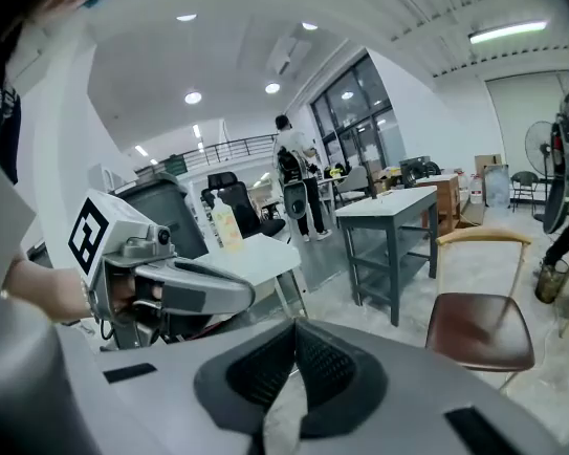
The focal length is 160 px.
The camera sees the surface at (441, 222) at a depth of 1.55 metres.
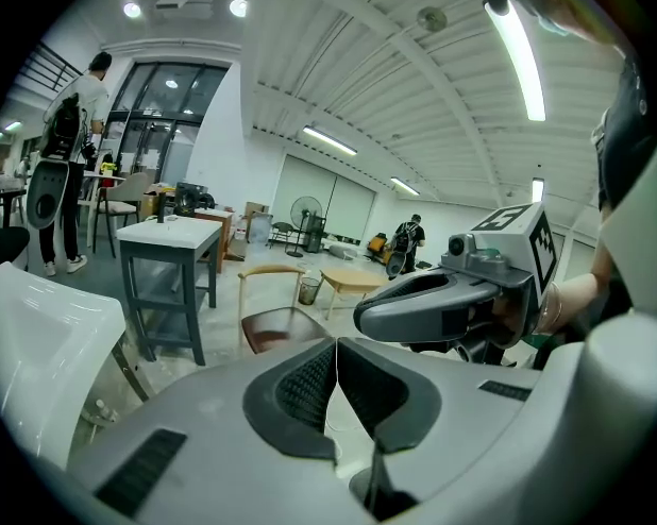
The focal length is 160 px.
The camera sees the surface at (314, 267) at a depth of 3.33 metres.
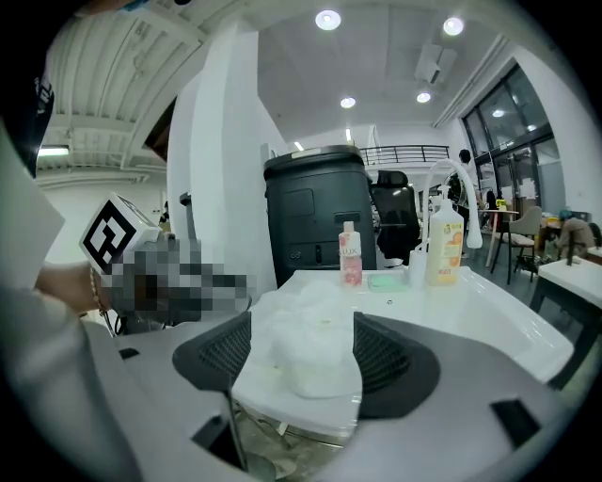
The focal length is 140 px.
The camera sees the surface at (365, 301) at a depth of 0.38 metres.
